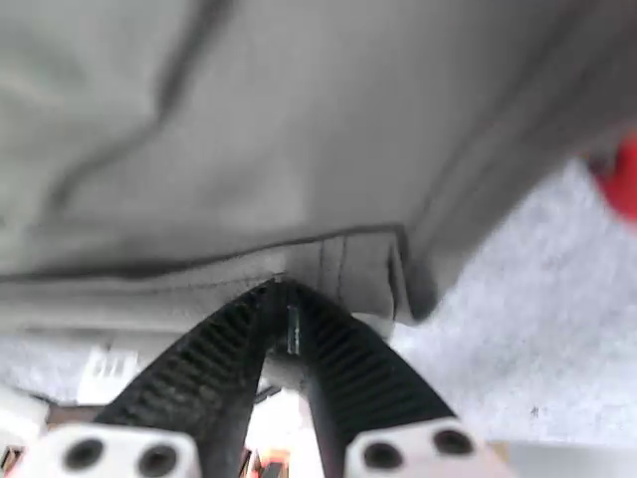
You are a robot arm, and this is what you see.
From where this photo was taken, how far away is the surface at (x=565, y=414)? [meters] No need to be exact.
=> I'd estimate 0.27 meters.
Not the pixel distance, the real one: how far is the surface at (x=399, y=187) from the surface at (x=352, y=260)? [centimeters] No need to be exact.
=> ~3 centimeters
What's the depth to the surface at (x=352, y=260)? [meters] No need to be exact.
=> I'd estimate 0.15 meters.
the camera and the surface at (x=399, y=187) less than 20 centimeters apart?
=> yep
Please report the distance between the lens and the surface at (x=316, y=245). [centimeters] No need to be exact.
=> Around 15 centimeters.
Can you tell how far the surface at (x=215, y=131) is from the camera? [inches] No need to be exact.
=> I'd say 5 inches.
